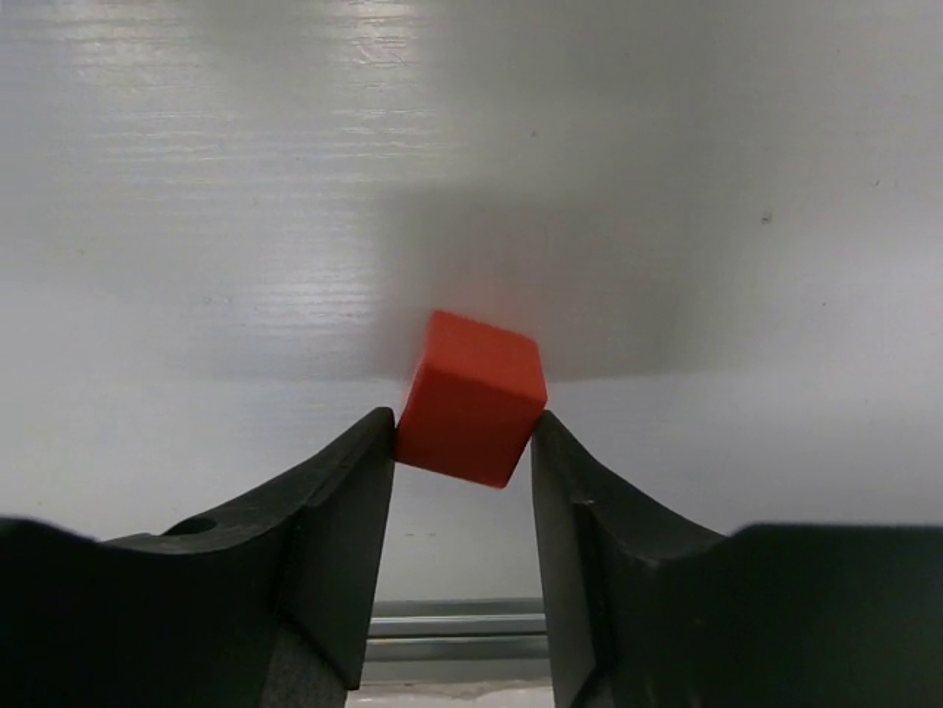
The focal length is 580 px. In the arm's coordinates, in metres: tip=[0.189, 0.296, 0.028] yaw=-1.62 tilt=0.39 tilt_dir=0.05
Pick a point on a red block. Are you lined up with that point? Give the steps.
Red block: at (476, 401)
Where the gripper would land: (461, 424)
Gap right in the picture ≈ 0.005 m
Gap up in the picture ≈ 0.014 m
Picture right, in the arm's axes = (cos(yaw), sin(yaw)) = (cos(-1.62), sin(-1.62)) = (-0.049, -0.999)
Picture up, in the arm's axes = (-sin(yaw), cos(yaw)) = (0.999, -0.049)
Move = gap right * picture right + gap up * picture up = 0.005 * (-0.049, -0.999) + 0.014 * (0.999, -0.049) = (0.014, -0.006) m
New position = tip + move = (0.189, 0.296) + (0.014, -0.006) = (0.203, 0.290) m
Distance to move = sqrt(0.014^2 + (-0.006)^2) = 0.015 m
Lined up (within 0.02 m)? 0.015 < 0.02, so yes
